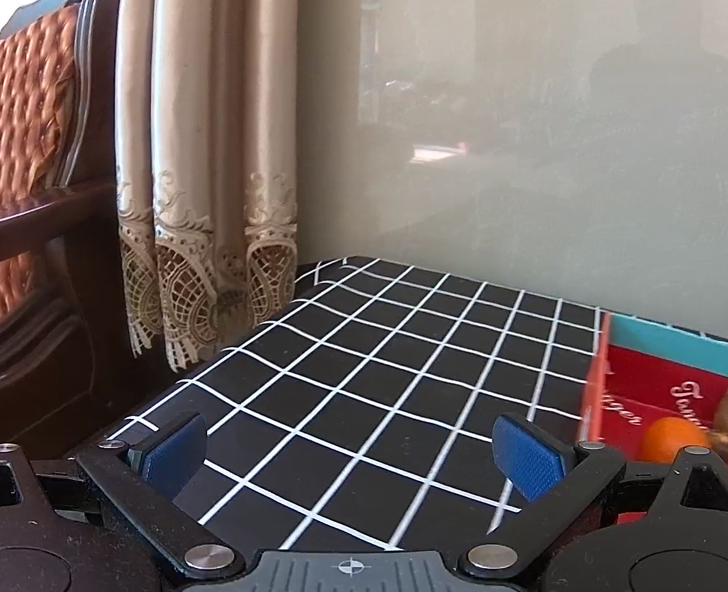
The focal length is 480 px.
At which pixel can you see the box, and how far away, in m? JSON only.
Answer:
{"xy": [700, 356], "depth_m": 0.263}

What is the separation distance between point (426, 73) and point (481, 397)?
1.185ft

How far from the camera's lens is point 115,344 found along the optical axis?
1.995ft

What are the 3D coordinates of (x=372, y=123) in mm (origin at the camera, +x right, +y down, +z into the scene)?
(11, -200, 535)

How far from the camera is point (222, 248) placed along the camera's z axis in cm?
54.6

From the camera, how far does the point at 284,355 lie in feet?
1.091

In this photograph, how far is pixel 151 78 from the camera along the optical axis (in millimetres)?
437

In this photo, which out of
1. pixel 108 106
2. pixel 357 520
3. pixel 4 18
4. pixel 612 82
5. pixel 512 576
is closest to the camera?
pixel 512 576

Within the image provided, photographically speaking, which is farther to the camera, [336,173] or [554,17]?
[336,173]

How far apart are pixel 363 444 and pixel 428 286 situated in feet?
0.769

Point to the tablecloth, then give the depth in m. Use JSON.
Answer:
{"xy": [383, 358], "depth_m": 0.338}

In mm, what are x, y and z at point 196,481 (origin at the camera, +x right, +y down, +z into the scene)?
(-82, 92, 215)

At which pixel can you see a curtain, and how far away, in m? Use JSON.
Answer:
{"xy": [210, 113], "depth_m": 0.483}

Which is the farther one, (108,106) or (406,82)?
(108,106)

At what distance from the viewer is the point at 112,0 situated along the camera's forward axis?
488mm

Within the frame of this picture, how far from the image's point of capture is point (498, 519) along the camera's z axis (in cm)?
20.6

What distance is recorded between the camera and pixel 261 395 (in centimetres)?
28.7

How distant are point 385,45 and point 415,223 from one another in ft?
0.691

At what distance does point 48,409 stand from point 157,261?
0.894 feet

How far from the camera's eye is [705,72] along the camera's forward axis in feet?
1.165
